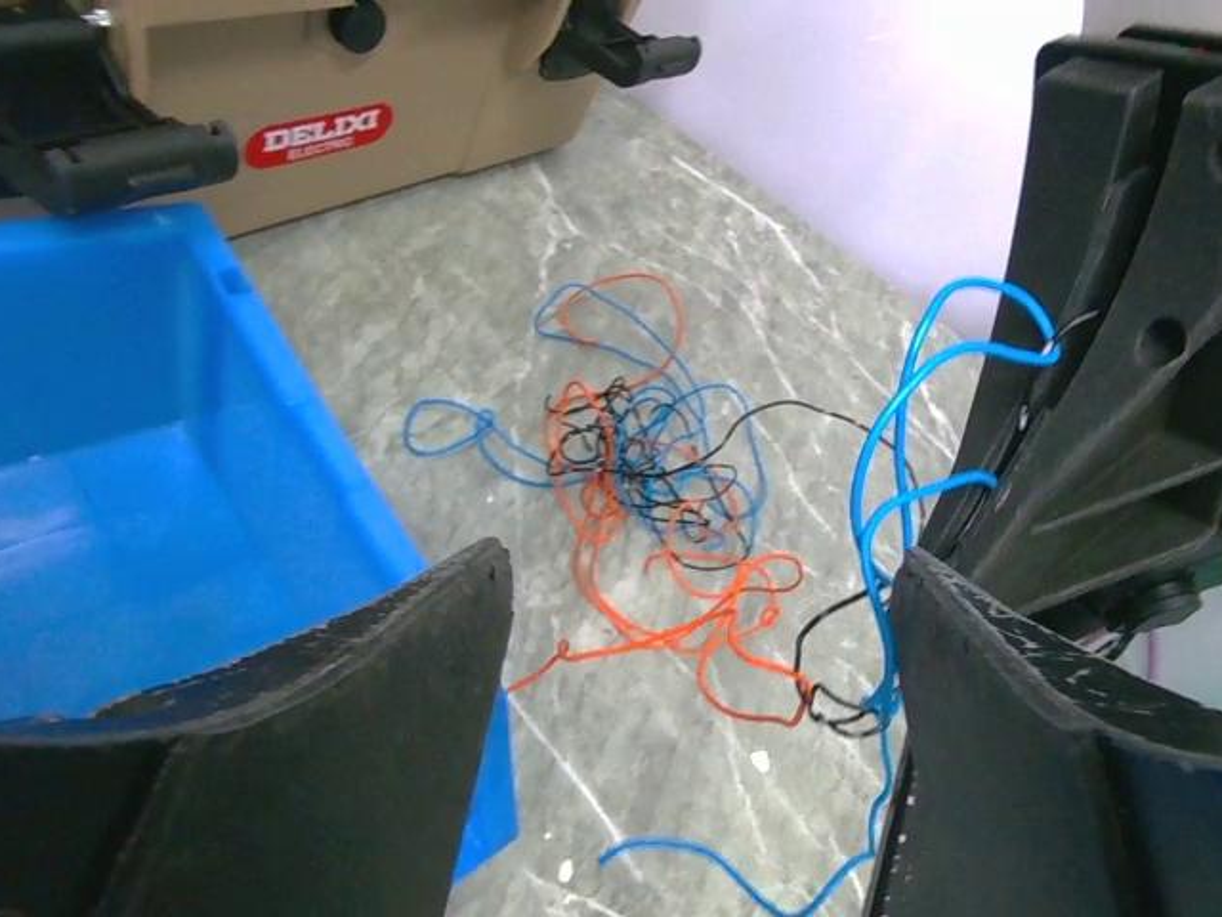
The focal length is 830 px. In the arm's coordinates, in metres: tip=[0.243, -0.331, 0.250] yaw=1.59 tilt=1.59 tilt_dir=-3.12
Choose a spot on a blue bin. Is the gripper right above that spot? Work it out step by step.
Blue bin: pixel (161, 516)
Spot straight below the gripper: (440, 865)
Error right in the picture ≈ -0.138 m
Error up in the picture ≈ 0.110 m
Picture right, in the arm's axes = (cos(yaw), sin(yaw)) = (cos(1.59), sin(1.59)) = (-0.019, 1.000)
Picture up, in the arm's axes = (-sin(yaw), cos(yaw)) = (-1.000, -0.019)
Move = error right × picture right + error up × picture up = -0.138 × (-0.019, 1.000) + 0.110 × (-1.000, -0.019) = (-0.107, -0.140) m
Goal = tip + move = (0.243, -0.331) + (-0.107, -0.140) = (0.136, -0.471) m
Distance to move = √((-0.107)² + (-0.140)²) = 0.176 m
Lined up (within 0.02 m)? 0.176 ≥ 0.02, so no
